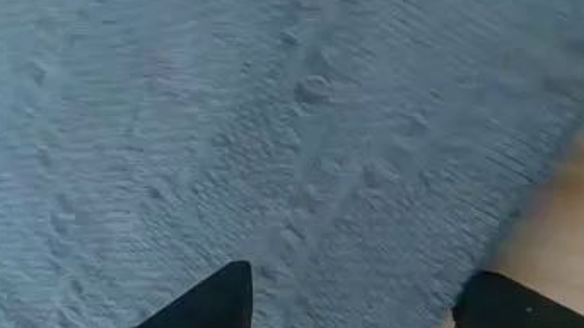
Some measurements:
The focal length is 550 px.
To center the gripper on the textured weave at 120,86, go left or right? left
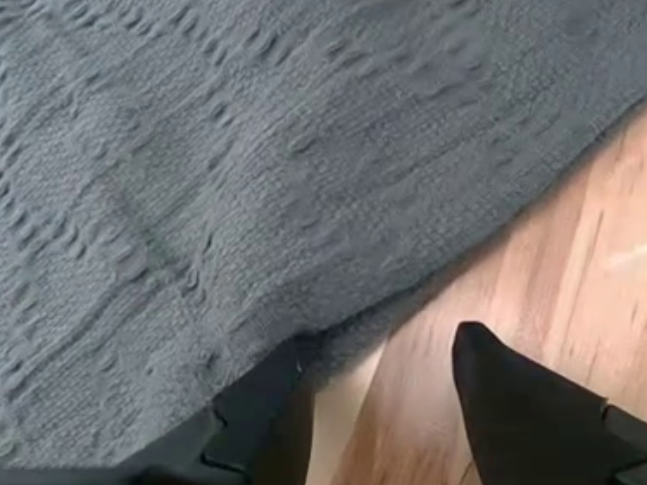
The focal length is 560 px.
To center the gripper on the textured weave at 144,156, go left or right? left
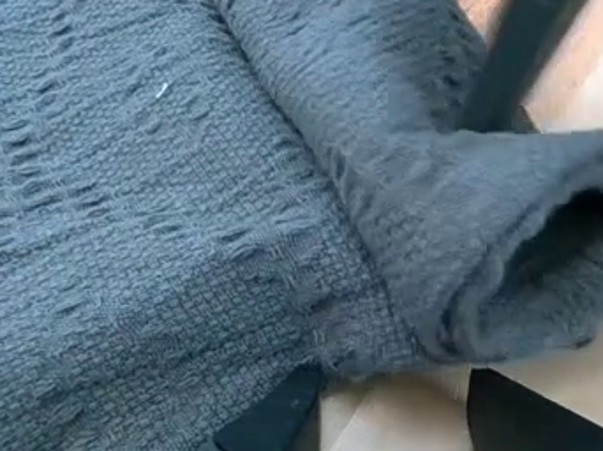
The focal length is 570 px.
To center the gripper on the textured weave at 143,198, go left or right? left
